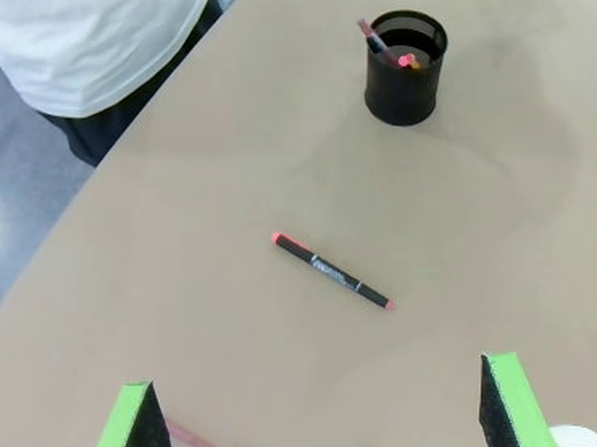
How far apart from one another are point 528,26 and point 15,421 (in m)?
0.76

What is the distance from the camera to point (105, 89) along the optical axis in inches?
32.22

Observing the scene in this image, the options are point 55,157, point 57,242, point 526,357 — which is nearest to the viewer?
point 526,357

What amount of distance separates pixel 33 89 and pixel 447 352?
0.67m

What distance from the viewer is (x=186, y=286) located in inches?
22.92

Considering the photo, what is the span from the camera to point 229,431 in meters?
0.52

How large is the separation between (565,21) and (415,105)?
280mm

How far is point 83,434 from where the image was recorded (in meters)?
0.53

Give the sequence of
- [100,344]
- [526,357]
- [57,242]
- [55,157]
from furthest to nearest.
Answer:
[55,157] → [57,242] → [100,344] → [526,357]

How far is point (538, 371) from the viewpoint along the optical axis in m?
0.52

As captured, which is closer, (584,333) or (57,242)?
(584,333)

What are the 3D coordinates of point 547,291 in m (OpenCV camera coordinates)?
(0.250, 0.069, 0.551)

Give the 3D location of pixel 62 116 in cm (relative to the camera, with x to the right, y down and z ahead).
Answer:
(-37.2, -16.7, 86.1)

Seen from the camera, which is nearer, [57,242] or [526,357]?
[526,357]

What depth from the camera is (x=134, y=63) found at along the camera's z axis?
32.21 inches

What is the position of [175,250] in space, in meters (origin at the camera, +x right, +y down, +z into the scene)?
(-0.128, 0.029, 0.599)

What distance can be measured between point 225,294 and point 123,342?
0.12 meters

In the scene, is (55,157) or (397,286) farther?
(55,157)

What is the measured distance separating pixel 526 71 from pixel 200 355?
498 mm

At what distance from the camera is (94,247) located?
0.61 meters

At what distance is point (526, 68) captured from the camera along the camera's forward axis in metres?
0.66

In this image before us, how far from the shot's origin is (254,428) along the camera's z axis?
520mm

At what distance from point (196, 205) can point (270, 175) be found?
86 millimetres
